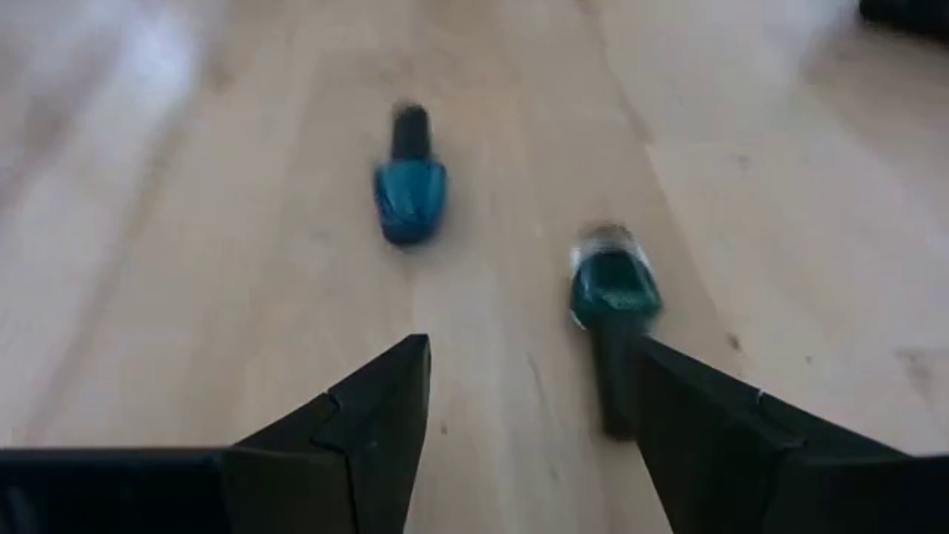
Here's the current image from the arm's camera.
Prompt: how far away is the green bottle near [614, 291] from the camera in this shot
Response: 13.3 cm

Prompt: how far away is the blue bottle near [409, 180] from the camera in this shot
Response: 16.0 cm

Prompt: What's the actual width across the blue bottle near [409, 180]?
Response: 2.4 cm

